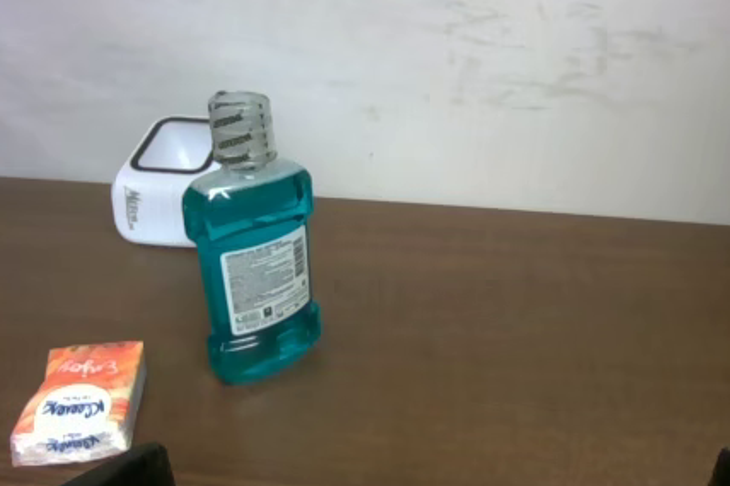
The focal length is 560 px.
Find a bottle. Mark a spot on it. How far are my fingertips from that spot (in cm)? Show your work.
Where the fingertips would meet: pixel (437, 474), depth ~ 9.5 cm
Bottle: pixel (248, 203), depth ~ 30.5 cm
Ahead = object depth - fingertip depth = 30.5 - 9.5 = 21.0 cm
Right of the fingertips ~ -10.5 cm
Down from the fingertips ~ -7.2 cm
Total distance = sqrt(ahead**2 + right**2 + down**2) = sqrt(21.0**2 + (-10.5)**2 + (-7.2)**2) = 24.6 cm
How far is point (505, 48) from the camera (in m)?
0.56
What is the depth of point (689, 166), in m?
0.61
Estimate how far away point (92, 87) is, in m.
0.59
